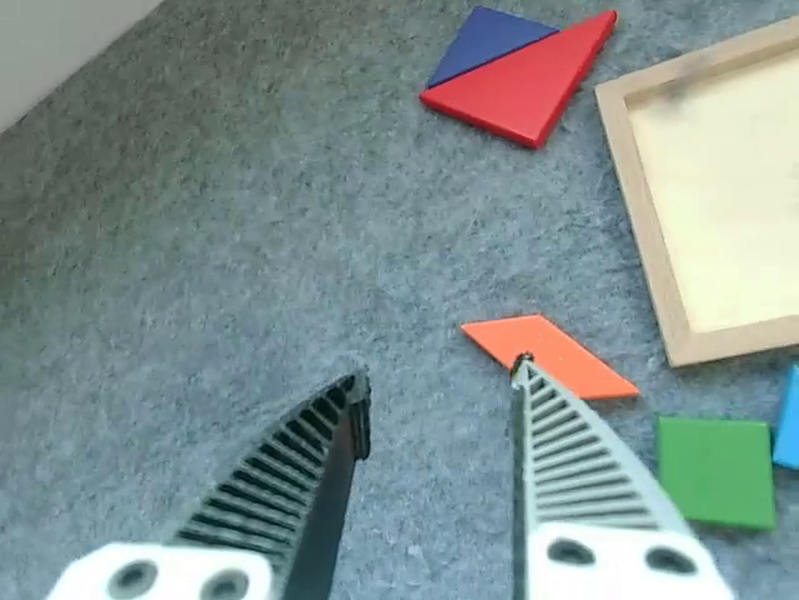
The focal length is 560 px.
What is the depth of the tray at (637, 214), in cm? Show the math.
Physical span ~ 12.1 cm
Opposite edges: (695, 52), (774, 347)
Span in the image = sqrt((774 - 695)**2 + (347 - 52)**2) = 305 px
Distance from the camera = focal length * physical span / span in the image = 560 * 12.1 / 305 = 22.2 cm
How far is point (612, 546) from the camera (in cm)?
7.3
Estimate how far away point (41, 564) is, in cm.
32.3
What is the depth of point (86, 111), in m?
0.40
